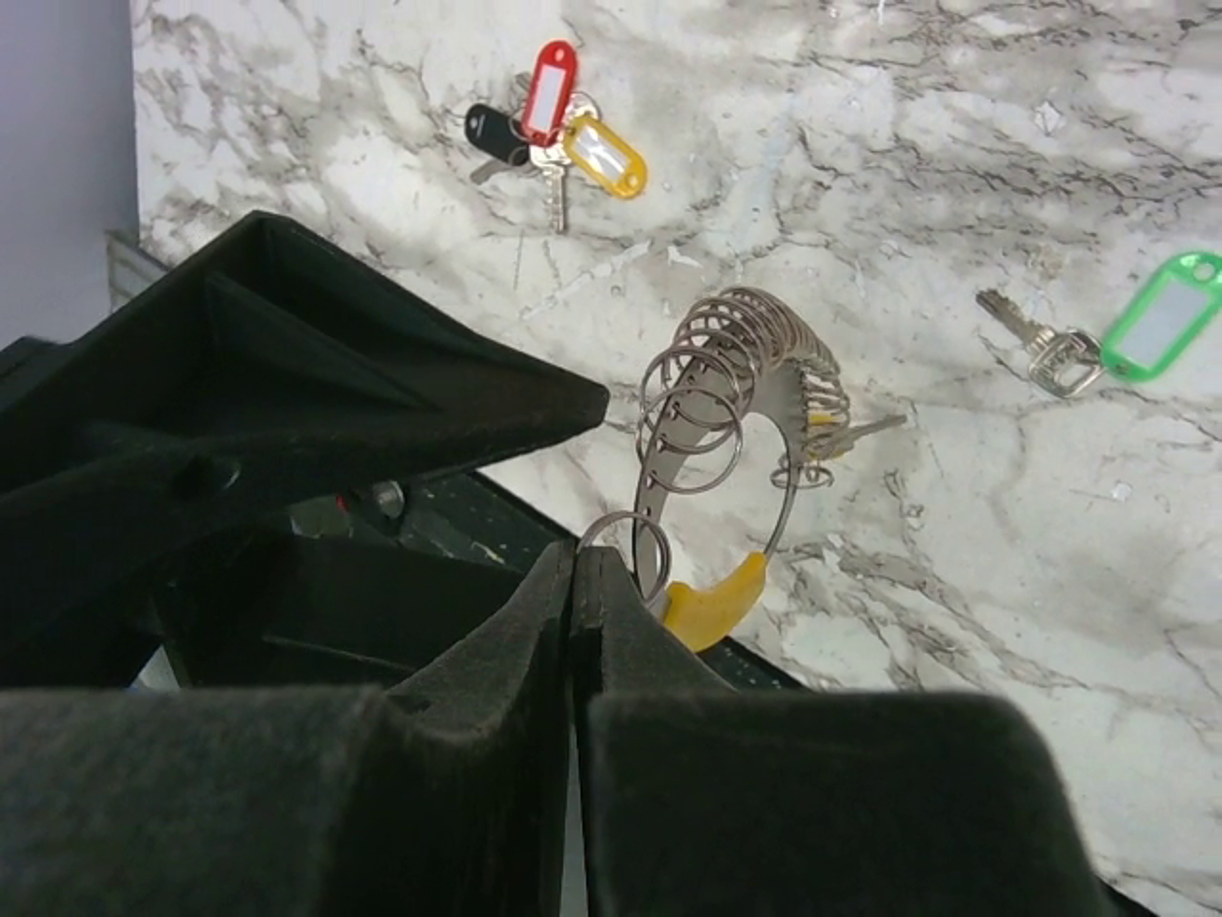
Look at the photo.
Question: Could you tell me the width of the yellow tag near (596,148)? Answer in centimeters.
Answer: About 2.1 cm

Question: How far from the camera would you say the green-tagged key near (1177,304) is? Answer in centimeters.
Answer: About 25.8 cm

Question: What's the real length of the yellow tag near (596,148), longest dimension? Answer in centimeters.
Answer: About 4.9 cm

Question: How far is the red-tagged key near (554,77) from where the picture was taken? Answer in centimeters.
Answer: About 36.2 cm

